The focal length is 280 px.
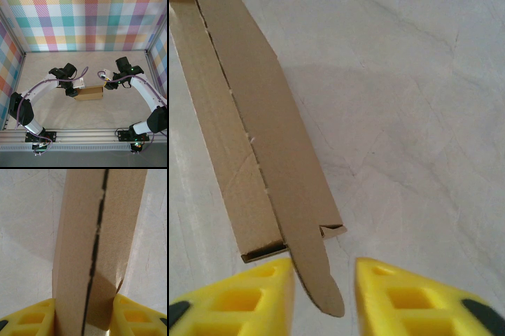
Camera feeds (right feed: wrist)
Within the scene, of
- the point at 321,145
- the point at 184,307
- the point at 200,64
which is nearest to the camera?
the point at 184,307

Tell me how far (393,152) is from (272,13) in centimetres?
21.7

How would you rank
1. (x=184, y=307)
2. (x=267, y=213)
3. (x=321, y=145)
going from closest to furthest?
(x=184, y=307), (x=267, y=213), (x=321, y=145)

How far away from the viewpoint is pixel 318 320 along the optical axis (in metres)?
0.262

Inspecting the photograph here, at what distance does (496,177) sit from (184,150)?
332 mm

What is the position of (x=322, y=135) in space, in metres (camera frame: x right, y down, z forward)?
(-0.016, -0.035, 0.296)

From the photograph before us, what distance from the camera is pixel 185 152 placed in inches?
11.18

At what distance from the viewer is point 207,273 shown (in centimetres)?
26.3

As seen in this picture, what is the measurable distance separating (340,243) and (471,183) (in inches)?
5.94

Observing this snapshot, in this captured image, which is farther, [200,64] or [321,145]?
[321,145]

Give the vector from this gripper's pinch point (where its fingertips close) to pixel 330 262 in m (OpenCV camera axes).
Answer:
(-0.002, 0.059, 0.180)

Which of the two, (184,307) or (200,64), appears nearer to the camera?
(184,307)

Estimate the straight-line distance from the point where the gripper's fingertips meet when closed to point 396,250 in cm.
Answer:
20.2

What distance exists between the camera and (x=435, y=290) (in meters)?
0.070

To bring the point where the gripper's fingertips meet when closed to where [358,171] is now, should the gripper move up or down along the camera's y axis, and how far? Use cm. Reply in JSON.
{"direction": "up", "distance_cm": 3.2}

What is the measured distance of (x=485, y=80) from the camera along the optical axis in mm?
317

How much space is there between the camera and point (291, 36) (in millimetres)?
315

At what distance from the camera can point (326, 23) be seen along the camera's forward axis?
320 millimetres

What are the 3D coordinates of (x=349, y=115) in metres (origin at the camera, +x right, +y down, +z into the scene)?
(0.013, -0.057, 0.301)

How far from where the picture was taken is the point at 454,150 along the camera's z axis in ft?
0.986

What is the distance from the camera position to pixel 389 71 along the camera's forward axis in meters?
0.313

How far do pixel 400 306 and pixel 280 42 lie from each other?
311 millimetres

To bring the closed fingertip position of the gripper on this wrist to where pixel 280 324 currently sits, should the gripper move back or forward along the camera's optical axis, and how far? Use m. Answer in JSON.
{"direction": "back", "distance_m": 0.023}

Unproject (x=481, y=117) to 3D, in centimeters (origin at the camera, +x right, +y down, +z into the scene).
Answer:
(15.7, -5.5, 30.9)

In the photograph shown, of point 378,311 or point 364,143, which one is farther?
point 364,143

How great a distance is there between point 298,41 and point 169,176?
20.7 centimetres

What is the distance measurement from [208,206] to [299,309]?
13.8cm
